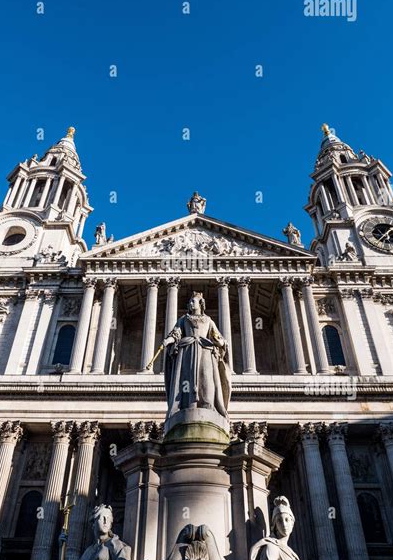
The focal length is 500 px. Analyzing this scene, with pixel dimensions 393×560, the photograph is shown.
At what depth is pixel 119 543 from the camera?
7.70 metres

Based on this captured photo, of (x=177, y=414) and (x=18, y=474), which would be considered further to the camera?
(x=18, y=474)

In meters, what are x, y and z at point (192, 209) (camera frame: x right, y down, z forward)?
(-0.29, -5.01, 35.82)

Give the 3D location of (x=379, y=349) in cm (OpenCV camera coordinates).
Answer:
(1010, 384, 2797)

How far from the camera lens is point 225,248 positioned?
32.3 metres

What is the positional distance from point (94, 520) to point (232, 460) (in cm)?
249

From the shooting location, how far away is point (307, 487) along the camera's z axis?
2145cm

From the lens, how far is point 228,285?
100ft

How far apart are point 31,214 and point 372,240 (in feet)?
81.8

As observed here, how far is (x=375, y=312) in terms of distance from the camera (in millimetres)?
30164

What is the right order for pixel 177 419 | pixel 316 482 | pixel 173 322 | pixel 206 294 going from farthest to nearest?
pixel 206 294, pixel 173 322, pixel 316 482, pixel 177 419

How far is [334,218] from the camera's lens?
125 ft

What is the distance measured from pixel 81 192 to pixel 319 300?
912 inches

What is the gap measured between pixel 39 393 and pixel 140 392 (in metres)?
4.81

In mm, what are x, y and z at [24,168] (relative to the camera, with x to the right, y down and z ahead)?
(-14534, -9419, 42298)

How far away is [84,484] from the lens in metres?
20.8

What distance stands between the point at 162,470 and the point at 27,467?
56.2 feet

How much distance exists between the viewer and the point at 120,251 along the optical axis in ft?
105

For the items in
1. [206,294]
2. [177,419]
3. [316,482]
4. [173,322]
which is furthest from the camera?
[206,294]

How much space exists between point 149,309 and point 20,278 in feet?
30.8

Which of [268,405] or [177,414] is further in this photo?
[268,405]

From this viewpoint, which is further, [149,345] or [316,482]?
[149,345]

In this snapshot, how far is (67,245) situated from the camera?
36.8 m
